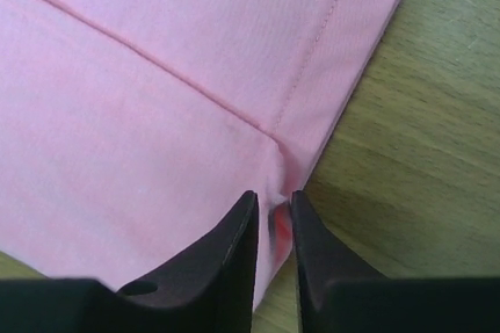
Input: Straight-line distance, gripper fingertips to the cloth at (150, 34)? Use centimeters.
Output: The cloth at (150, 34) is 7.5 centimetres away.
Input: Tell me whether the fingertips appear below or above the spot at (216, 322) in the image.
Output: In the image, the fingertips are above the spot at (216, 322).
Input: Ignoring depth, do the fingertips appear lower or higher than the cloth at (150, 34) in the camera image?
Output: The fingertips are lower in the camera image.
